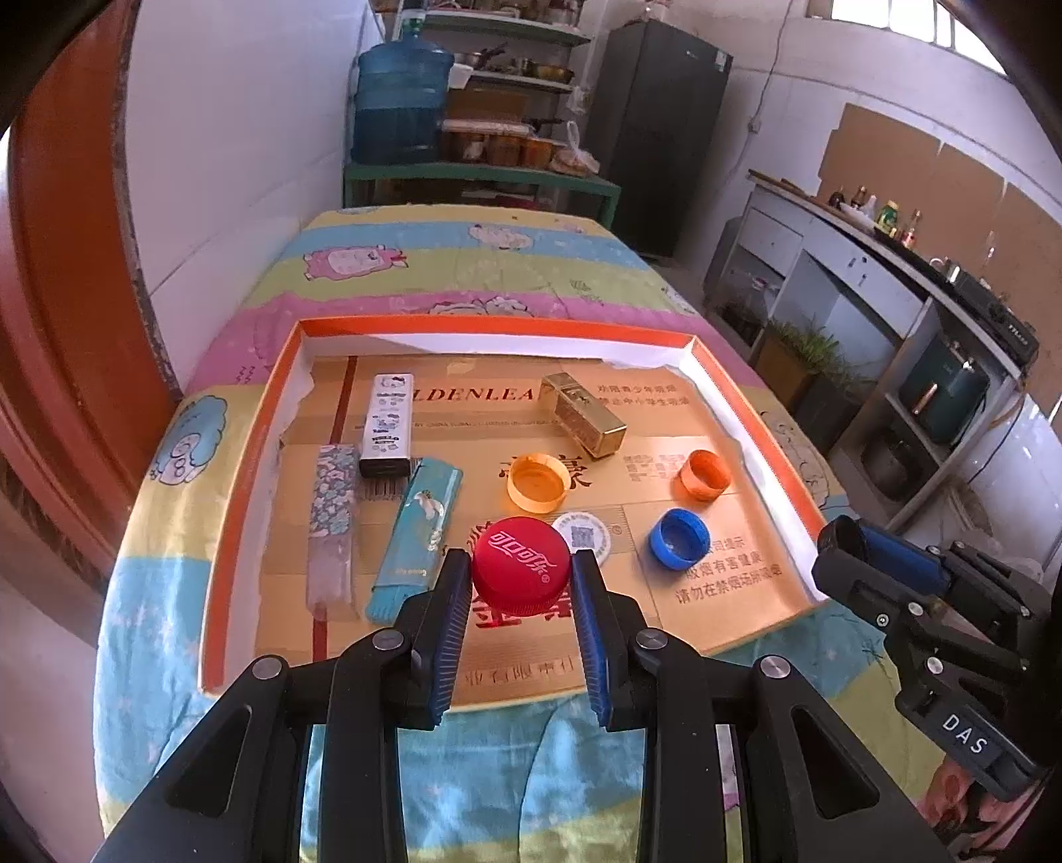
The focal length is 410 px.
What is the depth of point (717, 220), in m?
1.885
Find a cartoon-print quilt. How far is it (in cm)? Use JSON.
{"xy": [399, 266], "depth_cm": 38.3}
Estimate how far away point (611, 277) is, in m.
0.452
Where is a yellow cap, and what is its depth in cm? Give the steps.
Location: (539, 483)
Endpoints: (507, 479), (569, 489)
Size in the image = √((569 - 507)² + (489 - 479)²) = 63 px
Actual size ≈ 3.1 cm
Distance = focal length × actual size / size in the image = 410 × 3.1 / 63 = 20.2 cm
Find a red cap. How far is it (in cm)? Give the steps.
Location: (522, 565)
Endpoints: (518, 516), (524, 617)
Size in the image = √((524 - 518)² + (617 - 516)²) = 101 px
Actual size ≈ 3.1 cm
Distance = focal length × actual size / size in the image = 410 × 3.1 / 101 = 12.6 cm
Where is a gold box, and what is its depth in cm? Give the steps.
Location: (585, 413)
Endpoints: (545, 377), (617, 450)
Size in the image = √((617 - 545)² + (450 - 377)²) = 103 px
Actual size ≈ 6.2 cm
Distance = focal length × actual size / size in the image = 410 × 6.2 / 103 = 24.7 cm
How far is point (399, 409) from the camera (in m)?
0.214
